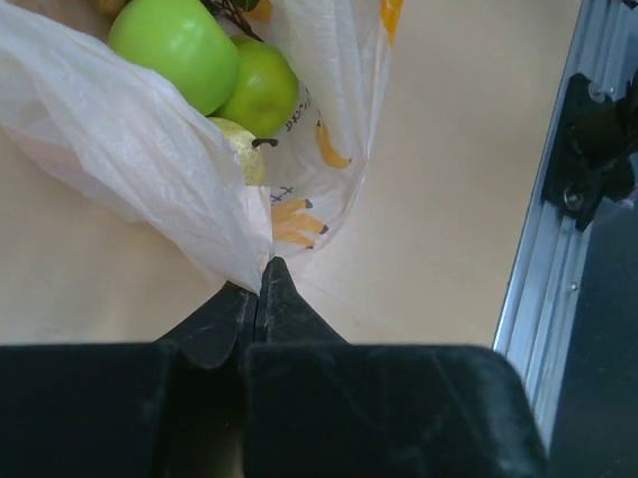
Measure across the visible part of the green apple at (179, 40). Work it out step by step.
Real size ~ 7.2 cm
Edges: (128, 5), (236, 80)
Size in pixels = sqrt((236 - 128)**2 + (80 - 5)**2) = 131 px
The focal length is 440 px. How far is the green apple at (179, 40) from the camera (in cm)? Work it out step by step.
Distance = focal length * real size / size in pixels = 440 * 7.2 / 131 = 24.2 cm
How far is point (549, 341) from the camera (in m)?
0.443
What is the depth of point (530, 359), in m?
0.429
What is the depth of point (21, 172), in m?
0.301
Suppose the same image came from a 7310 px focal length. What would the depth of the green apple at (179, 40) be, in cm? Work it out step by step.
Distance = focal length * real size / size in pixels = 7310 * 7.2 / 131 = 401.8 cm
